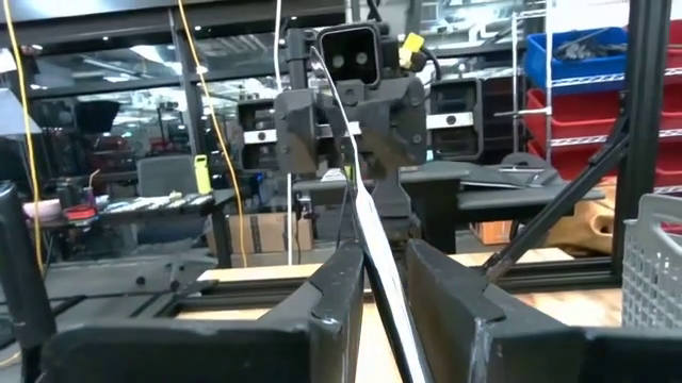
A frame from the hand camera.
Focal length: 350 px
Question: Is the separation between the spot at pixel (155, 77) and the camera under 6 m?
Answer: yes

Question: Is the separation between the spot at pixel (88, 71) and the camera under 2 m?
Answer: no

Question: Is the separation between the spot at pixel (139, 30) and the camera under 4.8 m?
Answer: yes

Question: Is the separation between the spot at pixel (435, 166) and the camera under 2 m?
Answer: yes

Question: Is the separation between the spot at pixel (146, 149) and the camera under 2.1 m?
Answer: no

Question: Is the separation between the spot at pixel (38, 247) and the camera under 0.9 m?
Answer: no

